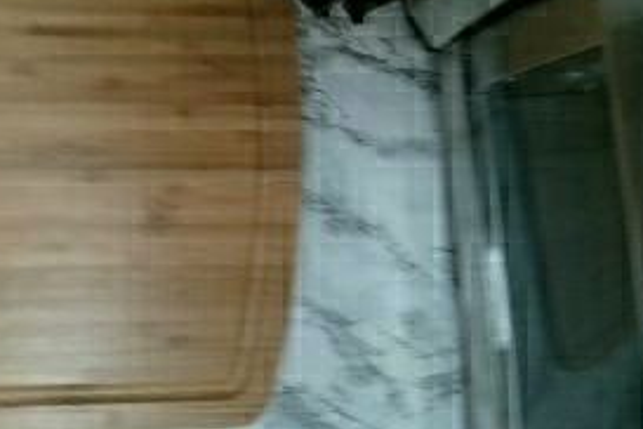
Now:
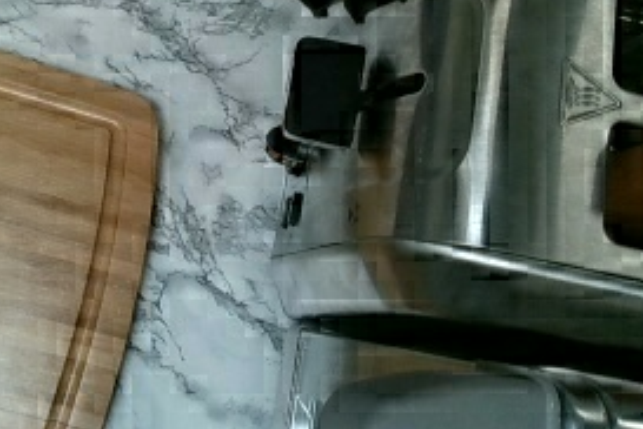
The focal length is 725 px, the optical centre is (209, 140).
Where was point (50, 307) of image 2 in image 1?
[232, 95]
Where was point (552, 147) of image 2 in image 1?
out of view
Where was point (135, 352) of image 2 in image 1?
[307, 121]
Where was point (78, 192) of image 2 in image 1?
out of view
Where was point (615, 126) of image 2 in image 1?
out of view
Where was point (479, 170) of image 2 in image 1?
out of view
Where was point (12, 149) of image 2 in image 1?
out of view
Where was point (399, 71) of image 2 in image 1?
out of view
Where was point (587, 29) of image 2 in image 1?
out of view
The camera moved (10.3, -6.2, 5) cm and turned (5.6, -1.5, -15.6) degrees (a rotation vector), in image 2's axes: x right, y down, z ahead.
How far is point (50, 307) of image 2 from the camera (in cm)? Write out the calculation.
Match in image 1: (232, 95)
Lens distortion: small
With the camera's turn undone = (232, 95) rotated by (-5.6, 1.5, 15.6) degrees = (252, 175)
Shift in x = 252 - 50 = 202 px
Pixels from centre = 252 - 209 = 43 px
Depth = (focal length · move right - pixels from centre · move ahead) / shift = (725 · 10.3 - 43 · 5) / 202 = (7467.5 - 215) / 202 = 7252.5 / 202 = 35.9 cm
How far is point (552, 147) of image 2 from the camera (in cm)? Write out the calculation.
Match in image 1: out of view, so can't triangulate
Estimated depth ≈ 22.8 cm
